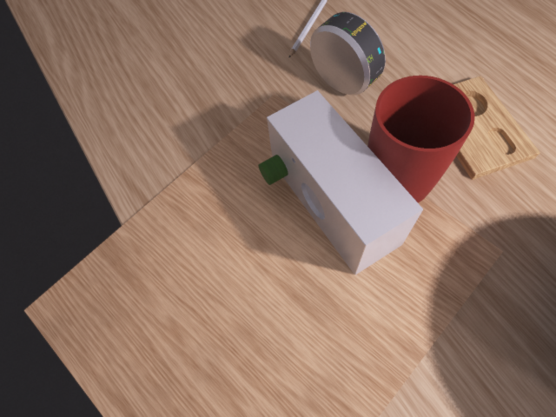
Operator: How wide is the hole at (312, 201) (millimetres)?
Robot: 40
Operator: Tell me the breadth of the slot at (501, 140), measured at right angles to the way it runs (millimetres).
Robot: 19
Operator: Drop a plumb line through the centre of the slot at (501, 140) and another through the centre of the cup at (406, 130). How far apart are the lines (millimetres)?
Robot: 115
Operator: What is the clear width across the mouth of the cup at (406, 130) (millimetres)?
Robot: 73
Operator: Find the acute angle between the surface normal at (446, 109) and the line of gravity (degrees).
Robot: 89
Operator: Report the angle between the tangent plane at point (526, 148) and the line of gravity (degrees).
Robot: 90
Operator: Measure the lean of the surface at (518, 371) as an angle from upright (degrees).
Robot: 90
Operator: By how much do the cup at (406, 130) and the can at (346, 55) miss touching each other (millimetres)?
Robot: 61
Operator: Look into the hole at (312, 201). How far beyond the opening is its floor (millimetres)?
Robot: 5
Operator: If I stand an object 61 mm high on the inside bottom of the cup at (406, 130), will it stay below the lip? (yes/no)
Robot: Yes.
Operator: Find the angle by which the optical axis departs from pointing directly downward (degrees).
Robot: 26
